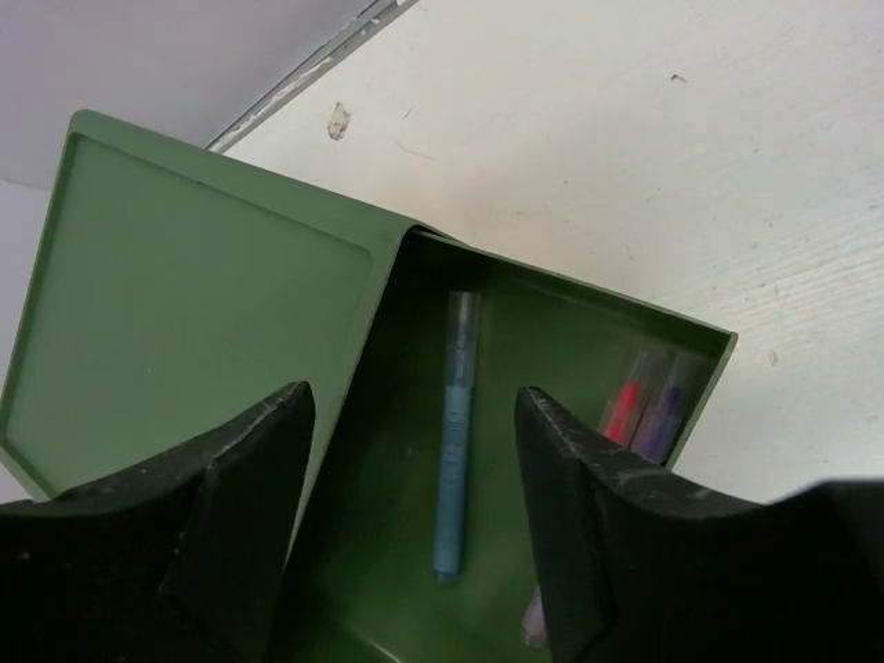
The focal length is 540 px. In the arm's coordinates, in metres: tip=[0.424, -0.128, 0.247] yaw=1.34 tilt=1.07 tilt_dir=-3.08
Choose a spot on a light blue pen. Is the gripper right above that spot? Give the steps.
Light blue pen: at (455, 442)
Spot straight below the gripper: (511, 396)
Error right in the picture ≈ -0.024 m
Error up in the picture ≈ -0.019 m
Picture right, in the arm's axes = (cos(yaw), sin(yaw)) = (cos(1.34), sin(1.34)) = (0.229, 0.973)
Picture up, in the arm's axes = (-sin(yaw), cos(yaw)) = (-0.973, 0.229)
Move = error right * picture right + error up * picture up = -0.024 * (0.229, 0.973) + (-0.019) * (-0.973, 0.229) = (0.013, -0.028) m
Goal = tip + move = (0.424, -0.128) + (0.013, -0.028) = (0.437, -0.156) m
Distance to move = sqrt(0.013^2 + (-0.028)^2) = 0.031 m
Lined up (within 0.02 m)? 0.031 >= 0.02, so no
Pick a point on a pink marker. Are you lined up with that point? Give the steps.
Pink marker: at (625, 412)
Spot straight below the gripper: (511, 396)
Error right in the picture ≈ 0.045 m
Error up in the picture ≈ -0.006 m
Picture right, in the arm's axes = (cos(yaw), sin(yaw)) = (cos(1.34), sin(1.34)) = (0.229, 0.973)
Picture up, in the arm's axes = (-sin(yaw), cos(yaw)) = (-0.973, 0.229)
Move = error right * picture right + error up * picture up = 0.045 * (0.229, 0.973) + (-0.006) * (-0.973, 0.229) = (0.016, 0.042) m
Goal = tip + move = (0.424, -0.128) + (0.016, 0.042) = (0.440, -0.086) m
Distance to move = sqrt(0.016^2 + 0.042^2) = 0.045 m
Lined up (within 0.02 m)? 0.045 >= 0.02, so no
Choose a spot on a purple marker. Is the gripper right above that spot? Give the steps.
Purple marker: at (666, 415)
Spot straight below the gripper: (511, 396)
Error right in the picture ≈ 0.058 m
Error up in the picture ≈ -0.007 m
Picture right, in the arm's axes = (cos(yaw), sin(yaw)) = (cos(1.34), sin(1.34)) = (0.229, 0.973)
Picture up, in the arm's axes = (-sin(yaw), cos(yaw)) = (-0.973, 0.229)
Move = error right * picture right + error up * picture up = 0.058 * (0.229, 0.973) + (-0.007) * (-0.973, 0.229) = (0.020, 0.055) m
Goal = tip + move = (0.424, -0.128) + (0.020, 0.055) = (0.444, -0.073) m
Distance to move = sqrt(0.020^2 + 0.055^2) = 0.059 m
Lined up (within 0.02 m)? 0.059 >= 0.02, so no
